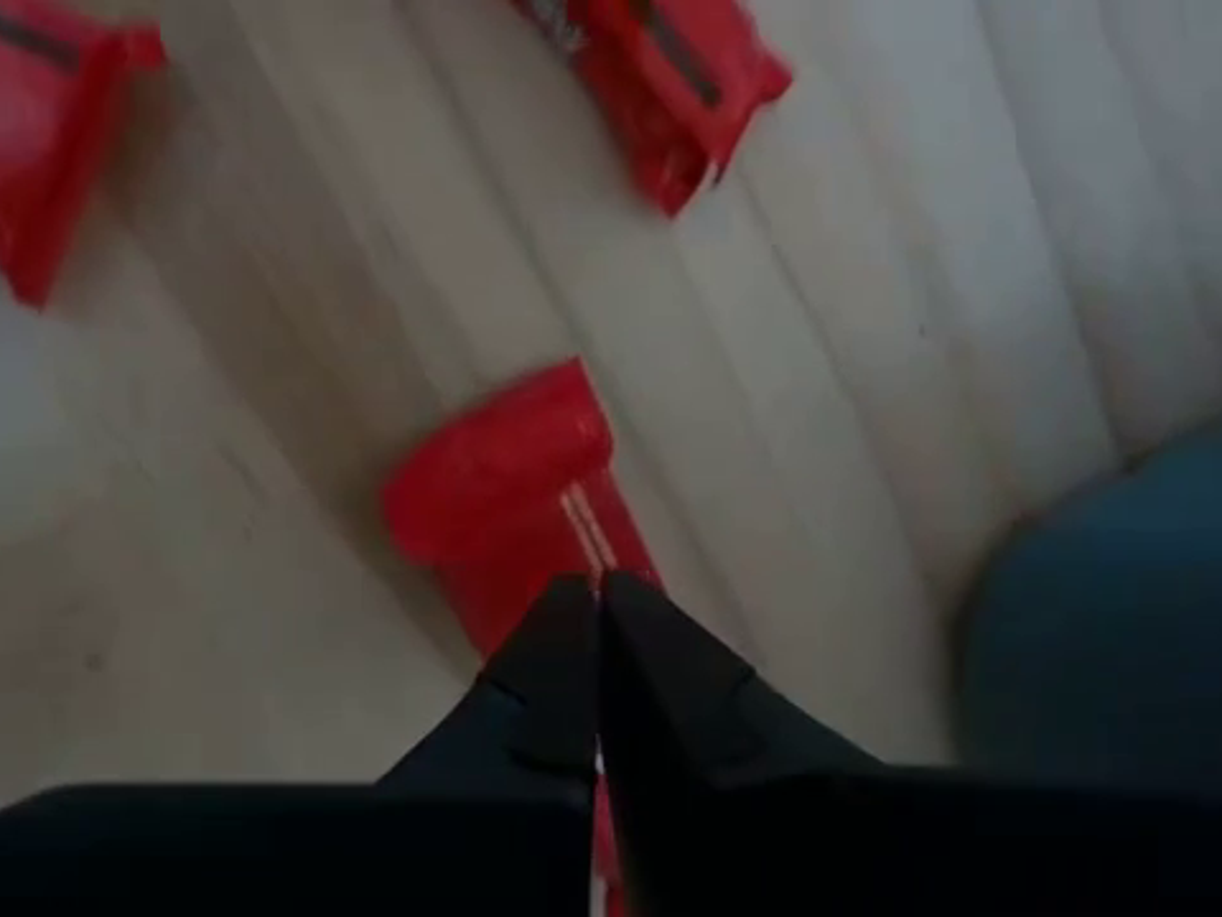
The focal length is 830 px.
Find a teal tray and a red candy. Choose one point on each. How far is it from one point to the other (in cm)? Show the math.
Teal tray: at (1149, 612), depth ≈ 12.1 cm
Red candy: at (500, 485), depth ≈ 12.0 cm
Offset in the image plane ≈ 9.8 cm
Depth offset = 12.1 − 12.0 = 0.1 cm
Straight-line distance = √(offset in the image plane² + depth offset²) = √(9.8² + 0.1²) = 9.8 cm
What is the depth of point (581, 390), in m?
0.126
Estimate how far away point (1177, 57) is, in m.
0.157
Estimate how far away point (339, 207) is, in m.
0.119
